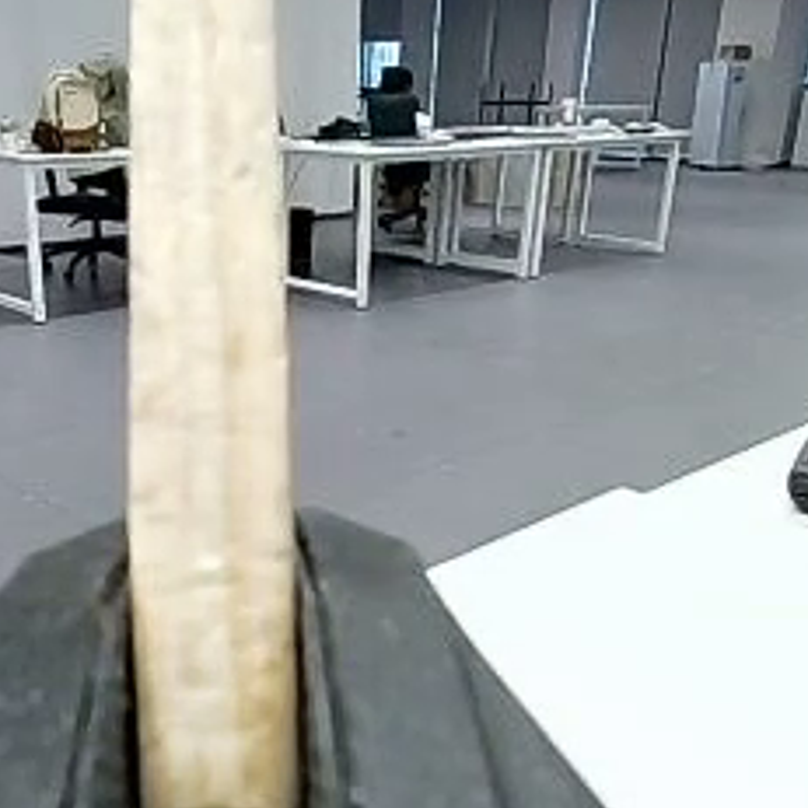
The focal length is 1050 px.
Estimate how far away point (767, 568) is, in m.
0.65
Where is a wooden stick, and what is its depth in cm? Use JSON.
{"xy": [211, 463], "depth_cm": 8.0}
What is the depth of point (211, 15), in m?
0.09
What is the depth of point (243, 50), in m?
0.09
